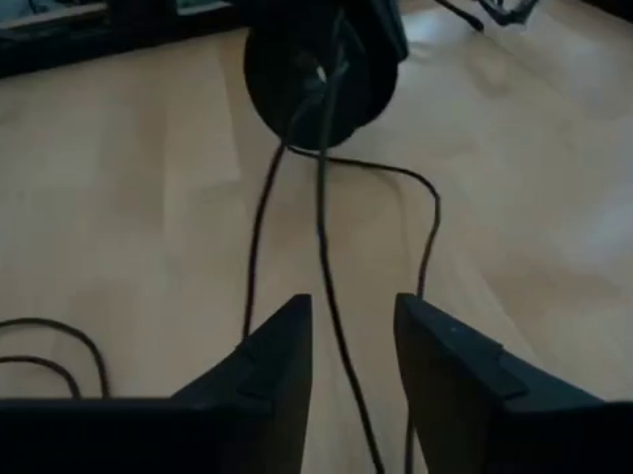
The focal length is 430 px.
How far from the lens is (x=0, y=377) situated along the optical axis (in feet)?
0.530

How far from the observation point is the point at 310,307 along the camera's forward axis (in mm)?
97

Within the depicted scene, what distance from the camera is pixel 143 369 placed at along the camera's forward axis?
0.158 m

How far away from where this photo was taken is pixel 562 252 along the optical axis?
17.6 cm

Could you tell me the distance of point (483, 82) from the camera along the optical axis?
28.1 centimetres

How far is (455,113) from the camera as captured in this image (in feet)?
0.845

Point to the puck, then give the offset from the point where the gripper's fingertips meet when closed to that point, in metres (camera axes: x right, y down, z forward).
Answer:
[322,74], offset (-0.007, -0.088, 0.073)

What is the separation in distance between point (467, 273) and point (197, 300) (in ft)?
0.365

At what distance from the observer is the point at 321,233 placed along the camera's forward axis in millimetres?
195

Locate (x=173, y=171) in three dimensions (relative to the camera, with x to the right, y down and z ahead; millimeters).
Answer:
(-83, -38, 246)

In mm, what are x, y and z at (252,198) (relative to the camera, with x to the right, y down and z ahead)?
(-33, -20, 221)

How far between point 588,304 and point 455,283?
47mm

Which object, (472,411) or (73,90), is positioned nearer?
(472,411)

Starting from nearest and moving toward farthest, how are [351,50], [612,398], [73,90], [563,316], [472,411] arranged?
[472,411], [612,398], [563,316], [351,50], [73,90]

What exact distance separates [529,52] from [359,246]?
223 millimetres

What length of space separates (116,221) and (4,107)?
204 millimetres

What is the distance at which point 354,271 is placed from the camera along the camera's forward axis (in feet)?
0.591

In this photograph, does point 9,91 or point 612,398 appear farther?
point 9,91
